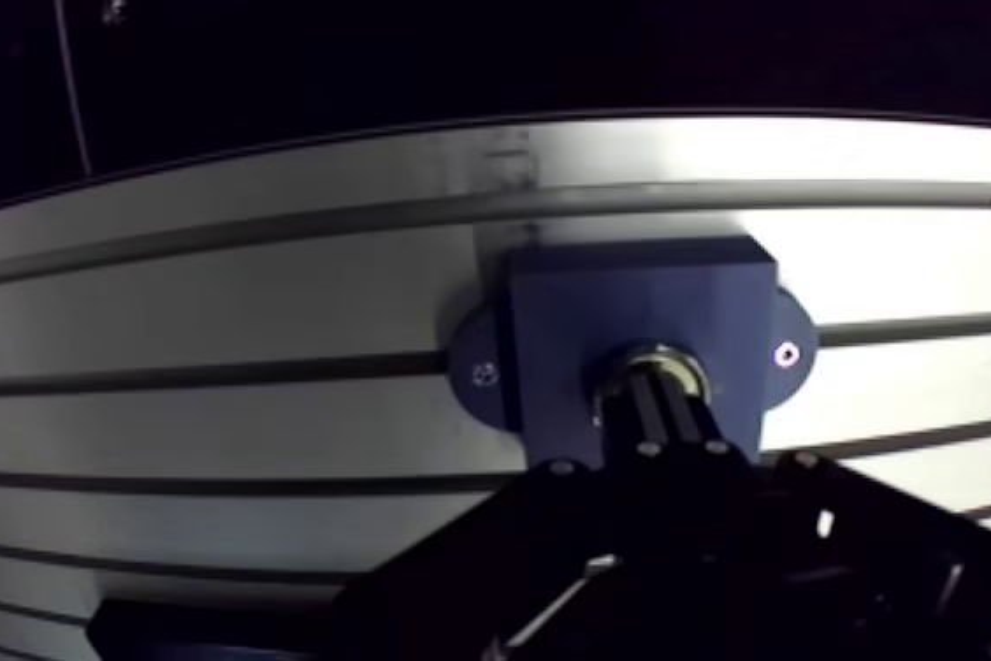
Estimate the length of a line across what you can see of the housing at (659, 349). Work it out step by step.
Actual size ~ 11.8 cm
Opposite edges: (446, 359), (816, 343)
Size in the image = sqrt((816 - 446)**2 + (359 - 343)**2) = 370 px
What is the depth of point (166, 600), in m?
0.275
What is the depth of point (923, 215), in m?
0.195
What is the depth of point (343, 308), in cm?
20.9
